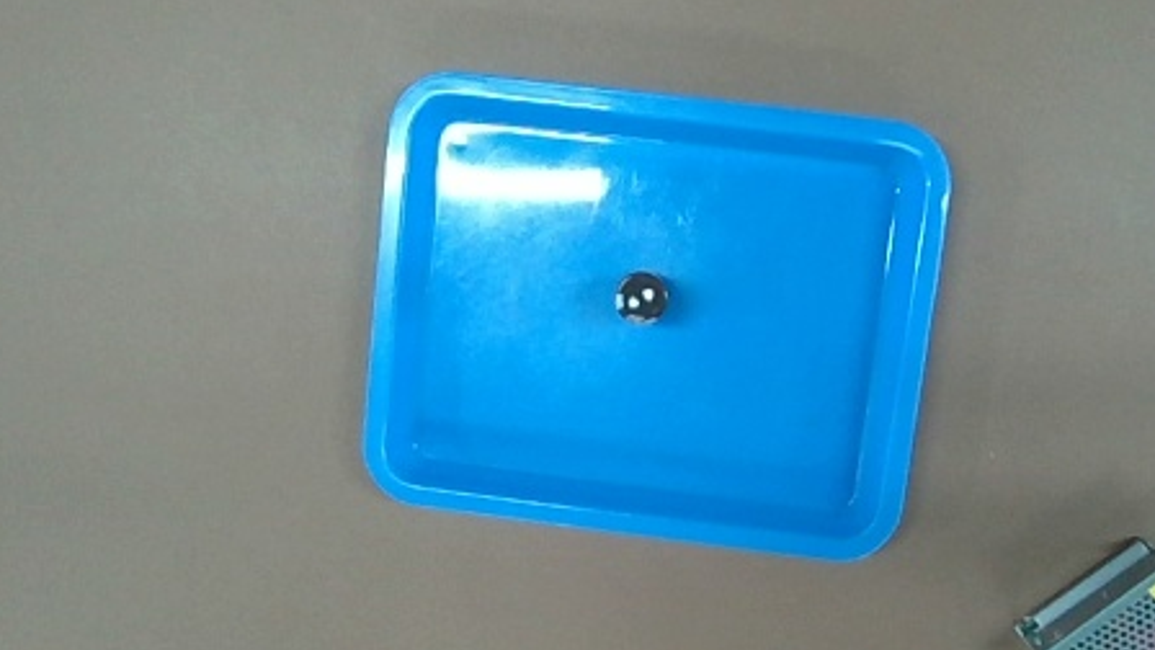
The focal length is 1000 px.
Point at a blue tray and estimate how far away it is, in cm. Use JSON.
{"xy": [748, 419], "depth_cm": 63.4}
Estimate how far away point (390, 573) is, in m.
0.659
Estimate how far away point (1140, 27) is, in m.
0.594
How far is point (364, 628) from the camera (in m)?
0.665
